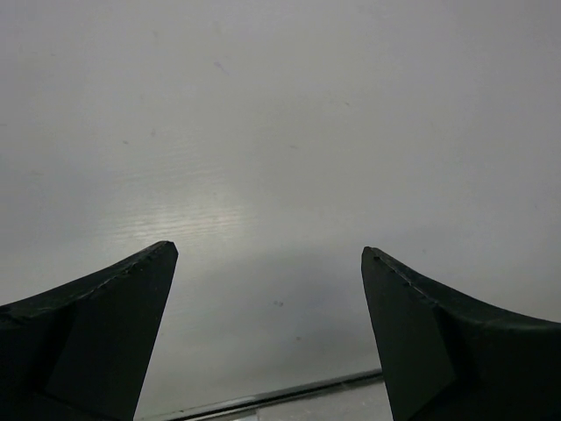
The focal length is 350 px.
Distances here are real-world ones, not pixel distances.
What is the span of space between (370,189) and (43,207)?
1.064 feet

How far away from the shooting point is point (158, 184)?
33.9cm

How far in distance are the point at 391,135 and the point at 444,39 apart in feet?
0.45

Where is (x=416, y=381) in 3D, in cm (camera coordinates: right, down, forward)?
(3.6, 4.4, 9.0)

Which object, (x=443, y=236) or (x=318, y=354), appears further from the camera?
(x=443, y=236)

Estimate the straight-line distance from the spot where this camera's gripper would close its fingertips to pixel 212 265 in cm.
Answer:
20.2

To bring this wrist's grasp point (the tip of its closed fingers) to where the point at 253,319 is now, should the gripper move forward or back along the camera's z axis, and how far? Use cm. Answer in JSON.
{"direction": "forward", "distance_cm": 18.9}

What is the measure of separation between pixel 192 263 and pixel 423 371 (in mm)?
279

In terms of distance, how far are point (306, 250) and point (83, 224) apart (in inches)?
8.59

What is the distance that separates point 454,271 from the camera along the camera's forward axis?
1.205 ft

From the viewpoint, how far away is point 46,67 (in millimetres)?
337

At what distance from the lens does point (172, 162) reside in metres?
0.34

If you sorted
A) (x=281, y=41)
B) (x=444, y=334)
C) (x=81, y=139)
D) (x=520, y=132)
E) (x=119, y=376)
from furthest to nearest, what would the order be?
(x=520, y=132) → (x=281, y=41) → (x=81, y=139) → (x=119, y=376) → (x=444, y=334)

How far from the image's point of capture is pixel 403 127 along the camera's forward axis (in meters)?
0.38

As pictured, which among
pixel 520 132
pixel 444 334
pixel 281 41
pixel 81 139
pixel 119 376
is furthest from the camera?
pixel 520 132

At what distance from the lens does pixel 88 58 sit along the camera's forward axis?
342mm

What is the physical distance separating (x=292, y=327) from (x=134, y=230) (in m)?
0.18

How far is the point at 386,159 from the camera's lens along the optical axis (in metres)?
0.37

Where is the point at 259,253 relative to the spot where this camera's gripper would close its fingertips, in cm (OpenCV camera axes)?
(-1.5, 2.3, 19.6)

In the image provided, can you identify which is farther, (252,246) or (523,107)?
(523,107)

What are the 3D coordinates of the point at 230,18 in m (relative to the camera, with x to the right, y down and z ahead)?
(-0.054, -0.207, 0.364)

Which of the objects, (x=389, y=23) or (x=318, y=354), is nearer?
(x=318, y=354)

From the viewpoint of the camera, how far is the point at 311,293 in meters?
0.35

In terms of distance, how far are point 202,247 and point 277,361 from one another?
135 mm

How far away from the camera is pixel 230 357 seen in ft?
1.09

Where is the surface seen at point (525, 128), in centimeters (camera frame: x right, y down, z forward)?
(28.3, -9.8, 39.3)

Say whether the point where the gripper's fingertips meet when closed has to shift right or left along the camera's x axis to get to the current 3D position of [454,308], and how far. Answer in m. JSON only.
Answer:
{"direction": "right", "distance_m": 0.047}
